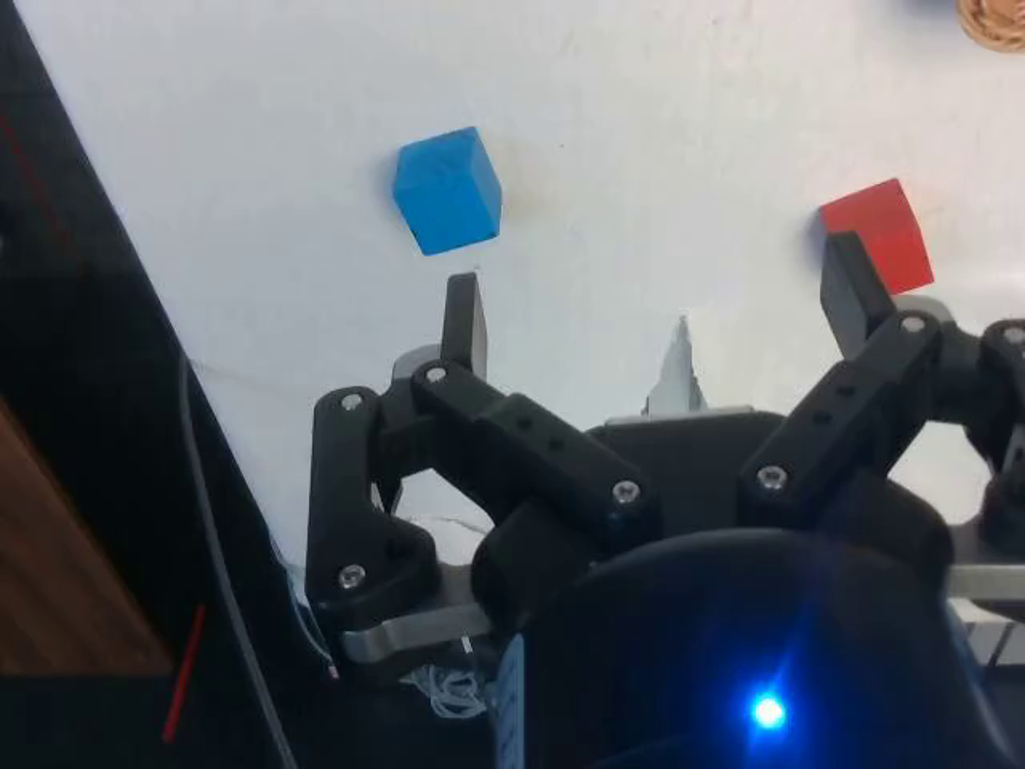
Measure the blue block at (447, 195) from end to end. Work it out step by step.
Actual span ≈ 6.6 cm
Endpoints: (431, 138), (462, 245)
Span in the image = √((462 - 431)² + (245 - 138)²) = 111 px
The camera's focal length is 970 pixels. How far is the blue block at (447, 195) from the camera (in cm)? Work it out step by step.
Depth = focal length · actual span / span in the image = 970 · 6.6 / 111 = 57.7 cm
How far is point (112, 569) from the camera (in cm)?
99.7
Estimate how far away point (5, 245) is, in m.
1.625
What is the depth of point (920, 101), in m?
0.565
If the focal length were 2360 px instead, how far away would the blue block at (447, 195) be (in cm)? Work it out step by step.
Depth = focal length · actual span / span in the image = 2360 · 6.6 / 111 = 140.3 cm
